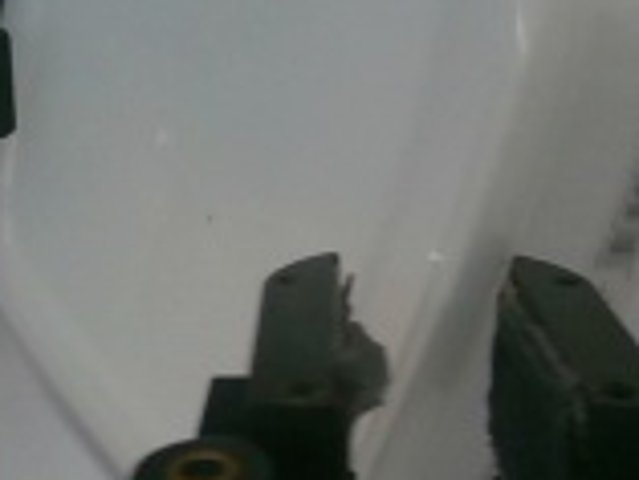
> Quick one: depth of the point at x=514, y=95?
0.091 m
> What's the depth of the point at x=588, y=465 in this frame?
0.070 m
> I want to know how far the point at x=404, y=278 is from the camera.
0.099 m
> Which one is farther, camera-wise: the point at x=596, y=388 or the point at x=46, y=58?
the point at x=46, y=58
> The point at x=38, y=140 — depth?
0.174 m
